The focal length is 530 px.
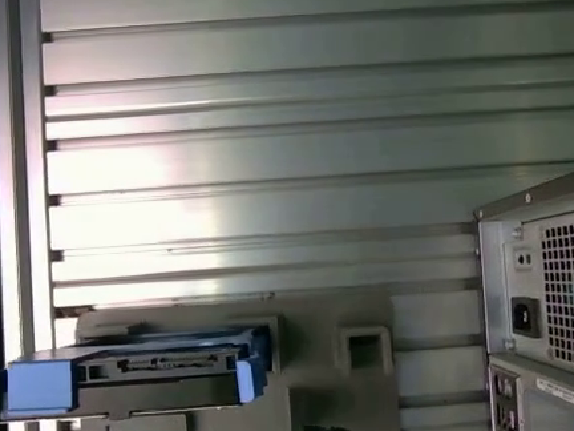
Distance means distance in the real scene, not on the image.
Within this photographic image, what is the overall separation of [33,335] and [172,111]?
0.19 metres

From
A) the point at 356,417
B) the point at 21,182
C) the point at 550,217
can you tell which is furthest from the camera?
the point at 21,182

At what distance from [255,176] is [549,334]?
0.703 ft

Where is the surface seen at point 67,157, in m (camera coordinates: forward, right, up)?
(0.378, -0.157, 0.041)

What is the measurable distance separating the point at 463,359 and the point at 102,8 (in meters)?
0.36

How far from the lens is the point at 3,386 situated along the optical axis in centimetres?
21.2

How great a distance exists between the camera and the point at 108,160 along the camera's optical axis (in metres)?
0.38

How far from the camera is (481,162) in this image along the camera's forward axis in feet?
1.24

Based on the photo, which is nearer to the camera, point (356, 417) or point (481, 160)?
point (356, 417)

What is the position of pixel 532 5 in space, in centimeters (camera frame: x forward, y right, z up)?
(39.2, 18.0, 15.4)

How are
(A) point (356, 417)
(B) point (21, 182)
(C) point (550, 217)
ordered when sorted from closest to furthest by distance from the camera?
(C) point (550, 217), (A) point (356, 417), (B) point (21, 182)

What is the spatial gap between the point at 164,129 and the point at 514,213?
242 mm

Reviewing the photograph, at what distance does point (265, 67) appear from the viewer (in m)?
0.39

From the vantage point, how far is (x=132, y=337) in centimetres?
32.4

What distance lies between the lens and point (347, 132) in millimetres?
381

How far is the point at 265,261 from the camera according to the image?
1.215 feet

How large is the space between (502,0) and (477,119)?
9.1 cm

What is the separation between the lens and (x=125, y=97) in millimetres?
384

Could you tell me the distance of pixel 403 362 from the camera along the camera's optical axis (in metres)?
0.36

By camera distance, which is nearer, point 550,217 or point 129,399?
point 129,399

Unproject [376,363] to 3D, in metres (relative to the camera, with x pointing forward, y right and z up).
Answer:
(0.340, 0.059, -0.098)

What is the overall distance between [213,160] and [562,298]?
24.0cm

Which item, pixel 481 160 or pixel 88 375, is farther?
pixel 481 160
